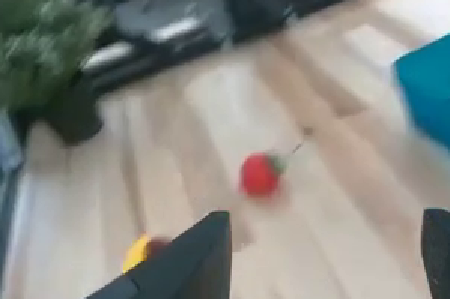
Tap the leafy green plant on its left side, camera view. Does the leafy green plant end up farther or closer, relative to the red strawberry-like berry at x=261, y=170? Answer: closer
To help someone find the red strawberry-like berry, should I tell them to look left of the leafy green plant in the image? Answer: no
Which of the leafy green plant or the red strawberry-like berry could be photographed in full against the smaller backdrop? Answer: the red strawberry-like berry
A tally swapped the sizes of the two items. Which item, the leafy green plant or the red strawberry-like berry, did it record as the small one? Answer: the leafy green plant
